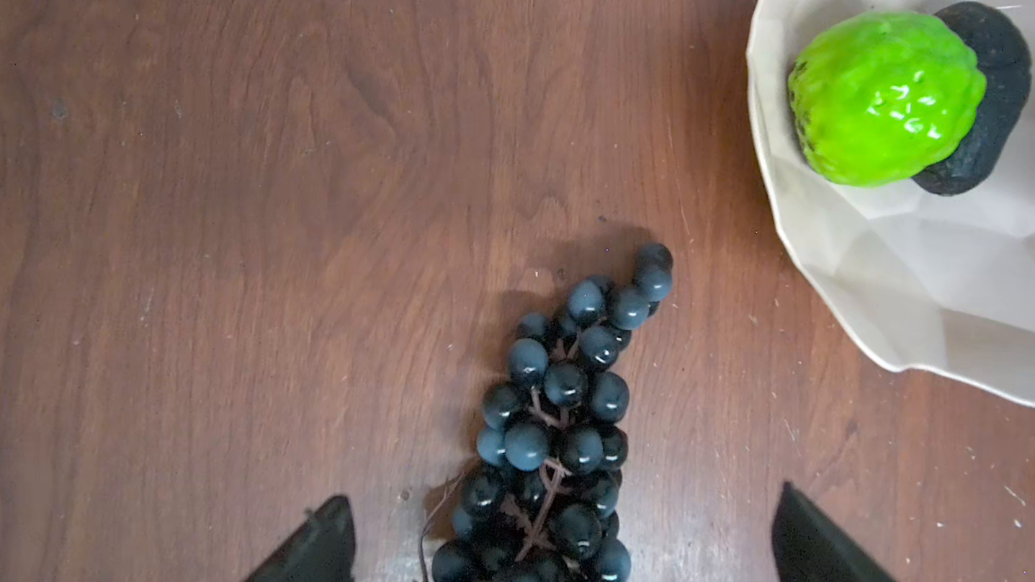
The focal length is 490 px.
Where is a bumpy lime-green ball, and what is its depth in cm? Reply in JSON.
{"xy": [888, 85], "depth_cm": 21.8}
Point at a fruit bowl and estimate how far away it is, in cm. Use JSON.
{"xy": [960, 283], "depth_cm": 24.8}
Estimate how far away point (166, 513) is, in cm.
20.0
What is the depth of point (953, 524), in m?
0.28
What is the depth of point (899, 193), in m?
0.28
